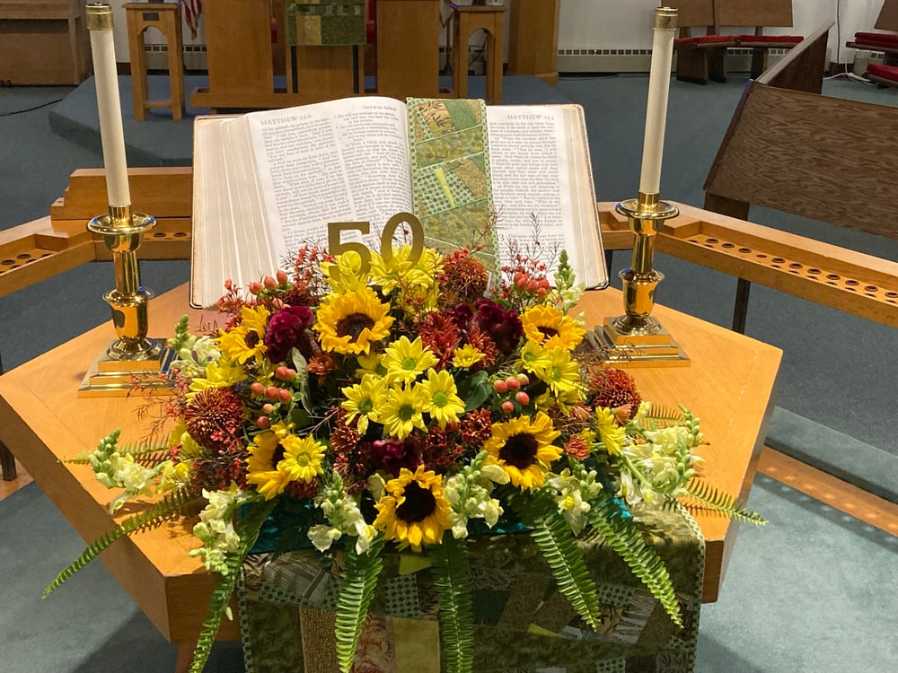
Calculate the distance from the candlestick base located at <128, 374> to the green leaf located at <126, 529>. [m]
0.33 m
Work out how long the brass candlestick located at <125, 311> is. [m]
0.21 m
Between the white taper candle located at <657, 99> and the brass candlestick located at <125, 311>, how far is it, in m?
0.64 m
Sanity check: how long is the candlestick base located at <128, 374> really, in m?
0.10 m
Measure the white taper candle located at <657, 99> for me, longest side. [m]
0.21 m
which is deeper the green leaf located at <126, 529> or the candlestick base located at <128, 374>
the candlestick base
